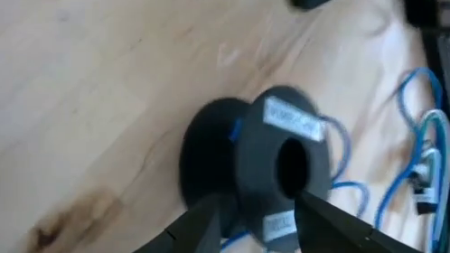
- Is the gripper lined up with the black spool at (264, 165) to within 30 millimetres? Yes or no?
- Yes.
